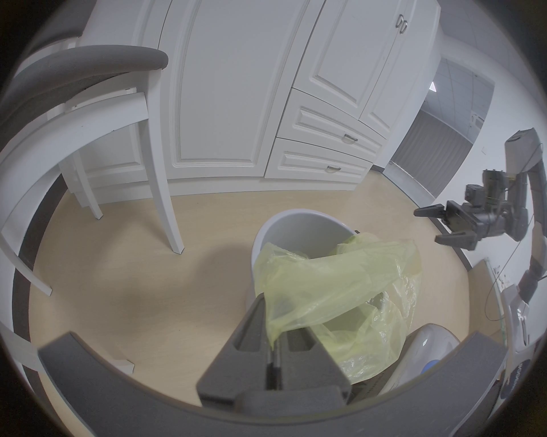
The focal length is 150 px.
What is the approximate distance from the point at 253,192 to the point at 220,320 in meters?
0.522

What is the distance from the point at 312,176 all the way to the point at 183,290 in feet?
2.398

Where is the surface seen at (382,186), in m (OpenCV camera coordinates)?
(1.315, -0.388, 1.503)

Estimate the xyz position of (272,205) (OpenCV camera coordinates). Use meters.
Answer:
(-0.001, -0.058, 0.644)

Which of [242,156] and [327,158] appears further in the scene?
[327,158]

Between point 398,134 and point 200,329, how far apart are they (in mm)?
2827

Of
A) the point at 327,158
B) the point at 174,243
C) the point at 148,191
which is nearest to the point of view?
the point at 174,243

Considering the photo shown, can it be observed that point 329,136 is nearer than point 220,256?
No

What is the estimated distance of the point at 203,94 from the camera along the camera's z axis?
309 millimetres

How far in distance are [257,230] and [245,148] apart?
29.8cm

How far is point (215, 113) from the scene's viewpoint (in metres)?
0.363

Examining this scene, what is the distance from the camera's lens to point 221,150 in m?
0.462

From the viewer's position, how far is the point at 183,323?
0.259 meters

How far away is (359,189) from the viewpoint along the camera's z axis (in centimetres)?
112.8

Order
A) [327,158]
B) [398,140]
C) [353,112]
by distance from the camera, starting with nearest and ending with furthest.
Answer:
[353,112] < [327,158] < [398,140]

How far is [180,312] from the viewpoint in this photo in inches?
10.76

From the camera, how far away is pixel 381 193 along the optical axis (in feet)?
4.261

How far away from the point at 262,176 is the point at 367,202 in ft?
2.788

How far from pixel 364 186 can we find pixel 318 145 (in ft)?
3.028

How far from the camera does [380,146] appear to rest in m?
0.770

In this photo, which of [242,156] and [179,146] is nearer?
[179,146]

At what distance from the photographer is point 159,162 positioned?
199 millimetres

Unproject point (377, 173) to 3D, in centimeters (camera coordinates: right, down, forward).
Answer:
(163.9, -70.9, 195.4)
